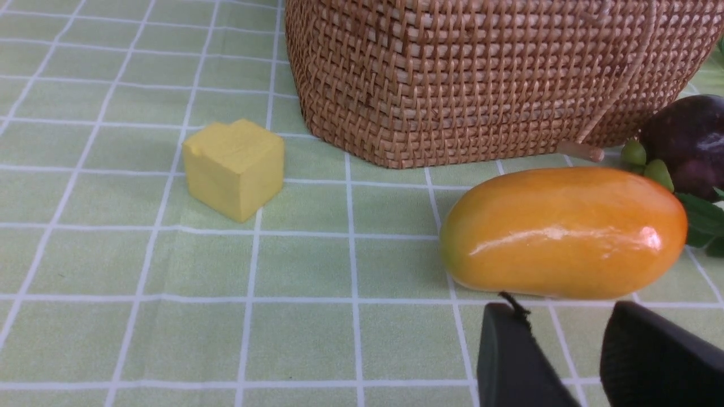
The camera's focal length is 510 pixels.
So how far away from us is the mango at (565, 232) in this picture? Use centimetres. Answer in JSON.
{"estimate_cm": 21.1}

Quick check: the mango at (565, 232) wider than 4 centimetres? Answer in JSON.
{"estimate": true}

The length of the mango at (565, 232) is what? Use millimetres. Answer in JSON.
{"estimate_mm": 107}

